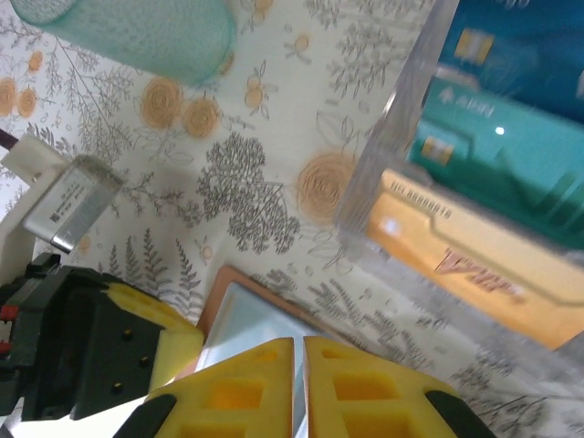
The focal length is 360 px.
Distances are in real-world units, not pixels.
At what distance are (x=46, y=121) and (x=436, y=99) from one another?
33.8 cm

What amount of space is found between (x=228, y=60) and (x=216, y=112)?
35 mm

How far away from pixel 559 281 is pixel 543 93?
6.2cm

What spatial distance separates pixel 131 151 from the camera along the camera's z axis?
0.267m

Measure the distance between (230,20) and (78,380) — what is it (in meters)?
0.224

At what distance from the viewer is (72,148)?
299 millimetres

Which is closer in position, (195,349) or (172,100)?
(195,349)

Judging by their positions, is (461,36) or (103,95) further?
(103,95)

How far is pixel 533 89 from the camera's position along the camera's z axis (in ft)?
0.386

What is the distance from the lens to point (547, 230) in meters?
0.125

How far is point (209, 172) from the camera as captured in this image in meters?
0.234

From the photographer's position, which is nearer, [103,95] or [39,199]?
[39,199]

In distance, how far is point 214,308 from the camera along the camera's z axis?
221 mm

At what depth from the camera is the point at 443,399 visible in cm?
6.1

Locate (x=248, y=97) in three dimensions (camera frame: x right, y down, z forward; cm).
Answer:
(-2.9, -7.6, 22.3)

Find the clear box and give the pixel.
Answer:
(402, 119)

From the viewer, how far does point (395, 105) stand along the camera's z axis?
0.136 meters

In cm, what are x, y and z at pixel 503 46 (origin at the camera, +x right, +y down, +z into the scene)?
(6.9, -5.7, 11.6)
